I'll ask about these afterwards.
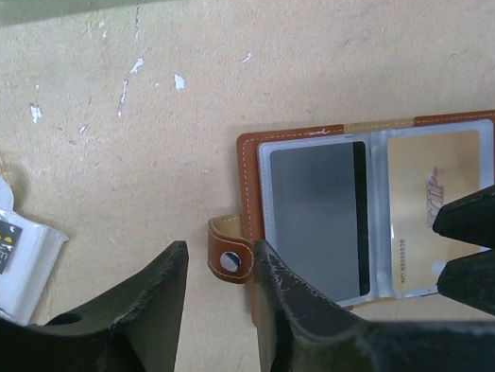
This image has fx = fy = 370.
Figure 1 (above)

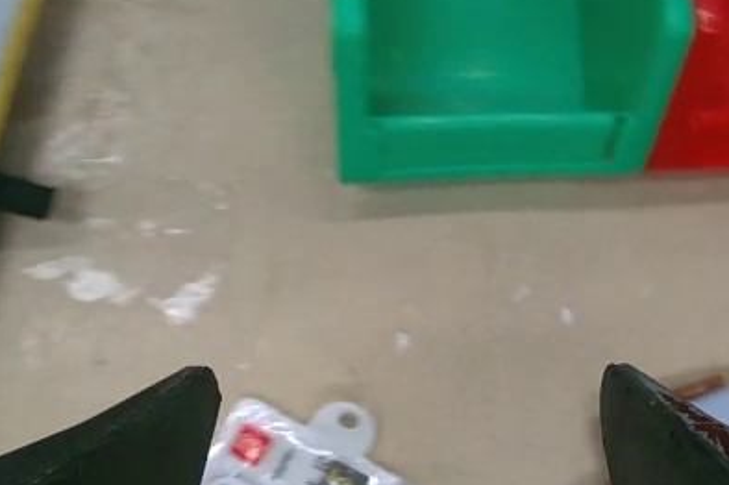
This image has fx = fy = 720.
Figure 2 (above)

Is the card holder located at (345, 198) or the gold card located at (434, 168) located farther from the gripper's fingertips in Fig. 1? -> the gold card
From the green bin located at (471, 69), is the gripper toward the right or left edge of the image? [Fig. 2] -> left
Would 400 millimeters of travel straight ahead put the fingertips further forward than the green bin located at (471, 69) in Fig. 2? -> yep
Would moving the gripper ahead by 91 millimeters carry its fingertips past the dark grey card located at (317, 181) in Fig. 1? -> yep
